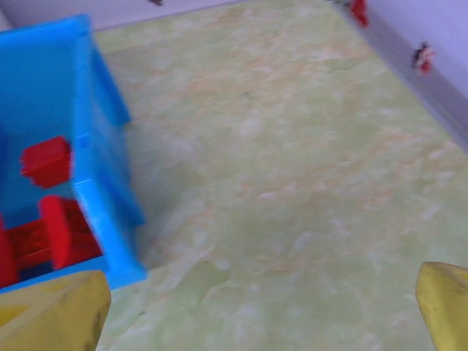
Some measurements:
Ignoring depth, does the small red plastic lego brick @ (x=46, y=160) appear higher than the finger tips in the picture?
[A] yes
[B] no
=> [A] yes
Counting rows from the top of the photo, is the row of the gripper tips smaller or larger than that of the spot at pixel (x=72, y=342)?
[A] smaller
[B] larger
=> [A] smaller
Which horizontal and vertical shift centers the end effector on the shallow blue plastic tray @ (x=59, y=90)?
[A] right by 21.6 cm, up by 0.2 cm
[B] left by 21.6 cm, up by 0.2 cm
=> [B] left by 21.6 cm, up by 0.2 cm
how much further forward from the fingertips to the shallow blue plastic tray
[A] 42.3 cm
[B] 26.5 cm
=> [B] 26.5 cm
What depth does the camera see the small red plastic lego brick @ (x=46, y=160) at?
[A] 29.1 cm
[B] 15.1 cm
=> [A] 29.1 cm
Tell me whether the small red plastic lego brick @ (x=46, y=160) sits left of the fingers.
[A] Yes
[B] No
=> [A] Yes
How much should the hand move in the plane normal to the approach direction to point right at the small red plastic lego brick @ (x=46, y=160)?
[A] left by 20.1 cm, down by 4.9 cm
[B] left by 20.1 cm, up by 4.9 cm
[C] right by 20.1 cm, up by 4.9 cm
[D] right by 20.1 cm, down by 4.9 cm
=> [A] left by 20.1 cm, down by 4.9 cm
